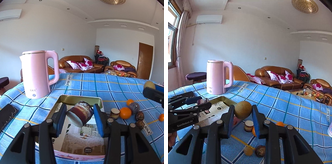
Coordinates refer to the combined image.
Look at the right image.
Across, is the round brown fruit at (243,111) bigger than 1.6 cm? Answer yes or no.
Yes
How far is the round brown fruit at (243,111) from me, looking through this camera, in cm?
10.4
